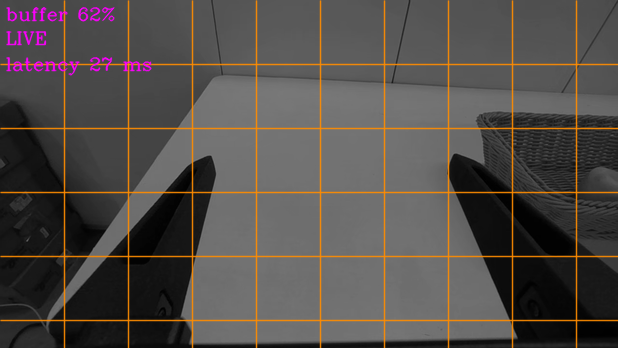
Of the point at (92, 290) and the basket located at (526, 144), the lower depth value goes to the point at (92, 290).
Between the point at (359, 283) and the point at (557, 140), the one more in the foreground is the point at (359, 283).
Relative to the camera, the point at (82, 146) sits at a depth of thirty-three inches.
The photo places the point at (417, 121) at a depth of twenty-three inches.
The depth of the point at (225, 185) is seventeen inches.
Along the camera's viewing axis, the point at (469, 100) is twenty-seven inches out.
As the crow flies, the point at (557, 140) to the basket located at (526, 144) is two inches.
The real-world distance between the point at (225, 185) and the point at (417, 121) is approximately fifteen inches.
